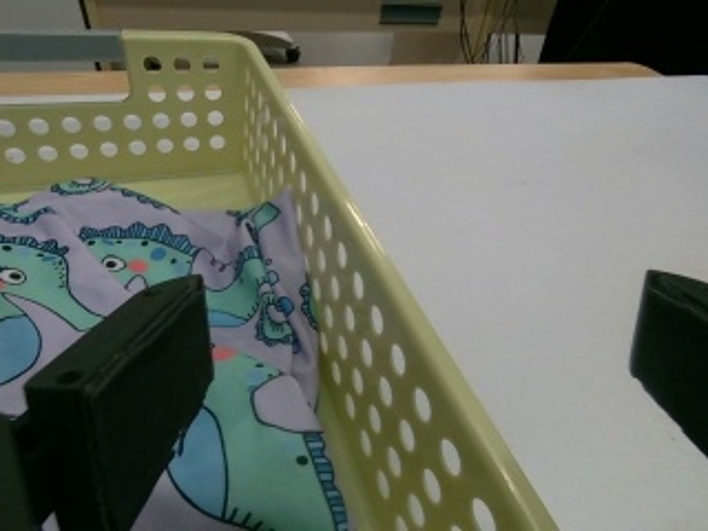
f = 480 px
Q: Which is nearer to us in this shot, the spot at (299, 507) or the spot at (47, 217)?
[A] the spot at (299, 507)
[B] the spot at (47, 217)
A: [A]
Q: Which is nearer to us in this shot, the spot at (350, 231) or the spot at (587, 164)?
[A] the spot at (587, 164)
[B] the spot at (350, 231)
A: [B]
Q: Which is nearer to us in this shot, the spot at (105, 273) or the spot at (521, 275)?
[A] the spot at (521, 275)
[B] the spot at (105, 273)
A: [B]
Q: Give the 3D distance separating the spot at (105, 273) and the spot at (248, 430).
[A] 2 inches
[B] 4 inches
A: [B]
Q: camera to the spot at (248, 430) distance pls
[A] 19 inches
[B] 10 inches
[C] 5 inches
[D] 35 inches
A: [C]
